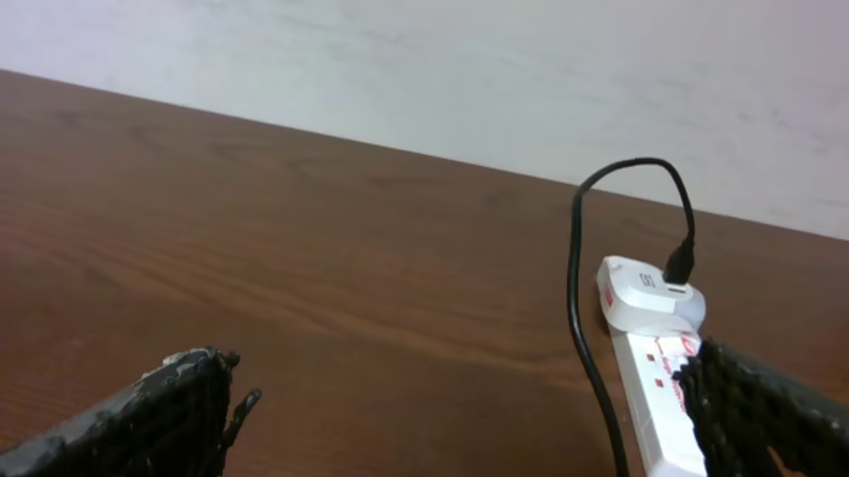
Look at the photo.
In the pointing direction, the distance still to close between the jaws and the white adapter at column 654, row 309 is 20cm.
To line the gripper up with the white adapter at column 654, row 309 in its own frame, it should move 14cm right and 12cm down.
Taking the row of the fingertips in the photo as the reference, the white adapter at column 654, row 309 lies above it.
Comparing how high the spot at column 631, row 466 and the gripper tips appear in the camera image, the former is lower.
